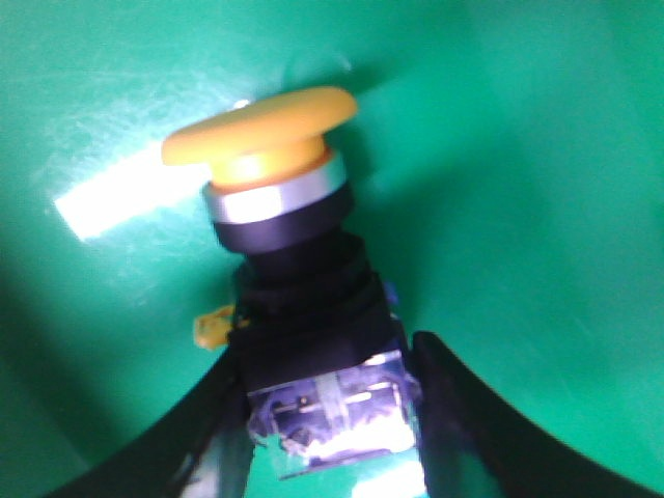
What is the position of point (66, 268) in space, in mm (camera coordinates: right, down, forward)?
(-65, 8, 129)

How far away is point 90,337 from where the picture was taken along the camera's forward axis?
13.4 centimetres

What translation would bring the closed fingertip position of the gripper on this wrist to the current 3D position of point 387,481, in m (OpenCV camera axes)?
(0.014, 0.040, 0.034)

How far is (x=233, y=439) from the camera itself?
0.085m

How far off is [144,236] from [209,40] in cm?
4.9

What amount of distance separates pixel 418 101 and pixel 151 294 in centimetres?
8.2

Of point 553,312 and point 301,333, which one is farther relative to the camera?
point 553,312

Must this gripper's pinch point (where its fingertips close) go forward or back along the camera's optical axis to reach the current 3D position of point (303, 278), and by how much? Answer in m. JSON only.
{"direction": "back", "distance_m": 0.017}

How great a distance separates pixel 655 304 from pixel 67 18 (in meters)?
0.161

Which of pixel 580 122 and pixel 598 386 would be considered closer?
pixel 580 122

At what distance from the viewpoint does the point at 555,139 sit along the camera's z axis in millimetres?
125

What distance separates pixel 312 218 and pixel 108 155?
0.058 meters

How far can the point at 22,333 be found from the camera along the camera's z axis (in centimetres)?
12.9

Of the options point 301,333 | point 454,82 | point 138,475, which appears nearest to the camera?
point 138,475

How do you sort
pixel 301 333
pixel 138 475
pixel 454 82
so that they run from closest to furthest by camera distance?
pixel 138 475 < pixel 301 333 < pixel 454 82

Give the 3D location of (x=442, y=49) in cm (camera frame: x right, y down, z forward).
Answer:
(2.6, -4.3, 11.8)

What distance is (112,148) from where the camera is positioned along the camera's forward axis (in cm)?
12.1

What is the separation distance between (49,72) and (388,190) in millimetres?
83

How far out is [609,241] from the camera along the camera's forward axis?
0.133 m

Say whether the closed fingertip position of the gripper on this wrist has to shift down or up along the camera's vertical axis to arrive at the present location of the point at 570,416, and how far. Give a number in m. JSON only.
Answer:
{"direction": "down", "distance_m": 0.019}

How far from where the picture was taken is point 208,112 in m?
0.120

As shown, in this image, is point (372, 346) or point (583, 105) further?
point (583, 105)

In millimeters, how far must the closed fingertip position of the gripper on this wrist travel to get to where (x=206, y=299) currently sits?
41

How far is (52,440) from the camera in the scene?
13.0 centimetres

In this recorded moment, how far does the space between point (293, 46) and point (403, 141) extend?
0.111 feet

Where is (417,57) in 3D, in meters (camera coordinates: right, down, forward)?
(0.021, -0.041, 0.119)

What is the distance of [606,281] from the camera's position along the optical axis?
5.35 inches
